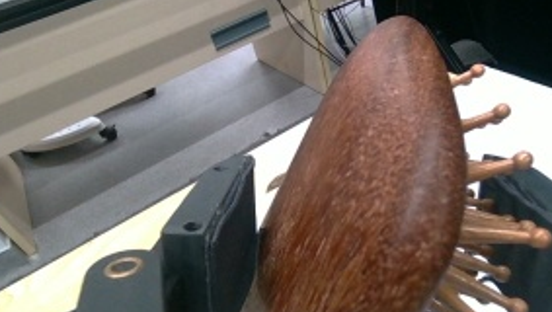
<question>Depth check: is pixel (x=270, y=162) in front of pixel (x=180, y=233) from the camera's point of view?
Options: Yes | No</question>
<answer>No</answer>
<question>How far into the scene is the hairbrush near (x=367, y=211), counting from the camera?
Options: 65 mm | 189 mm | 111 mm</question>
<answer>65 mm</answer>
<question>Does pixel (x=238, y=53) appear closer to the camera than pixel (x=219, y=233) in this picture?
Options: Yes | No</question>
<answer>No</answer>
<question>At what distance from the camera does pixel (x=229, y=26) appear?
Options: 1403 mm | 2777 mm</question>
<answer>1403 mm</answer>
